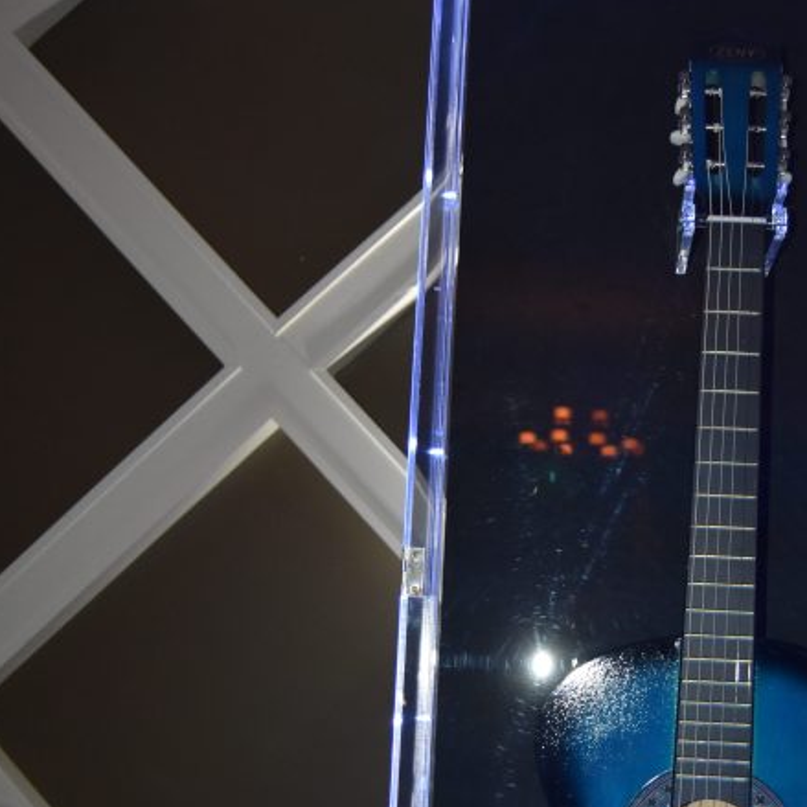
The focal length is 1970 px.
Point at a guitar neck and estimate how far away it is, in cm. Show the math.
Position in the image: (723, 524)
Endpoints: (712, 795), (739, 221)
Apparent size = √((739 - 712)² + (795 - 221)²) = 575 px
True size ≈ 42.8 cm
Distance = focal length · true size / apparent size = 1970 · 42.8 / 575 = 146.6 cm
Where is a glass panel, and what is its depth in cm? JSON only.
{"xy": [730, 625], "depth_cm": 146.1}
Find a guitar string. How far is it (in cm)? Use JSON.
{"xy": [701, 607], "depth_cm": 146.3}
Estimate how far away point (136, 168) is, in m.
1.809
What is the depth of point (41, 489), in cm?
180.9
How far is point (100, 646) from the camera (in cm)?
180.1
